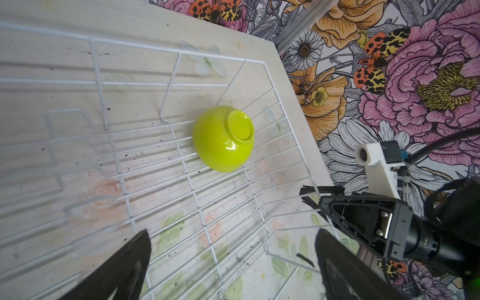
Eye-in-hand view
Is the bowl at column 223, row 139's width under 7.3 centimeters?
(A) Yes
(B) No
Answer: B
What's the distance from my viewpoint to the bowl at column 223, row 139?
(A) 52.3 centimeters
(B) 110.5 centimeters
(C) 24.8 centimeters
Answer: C
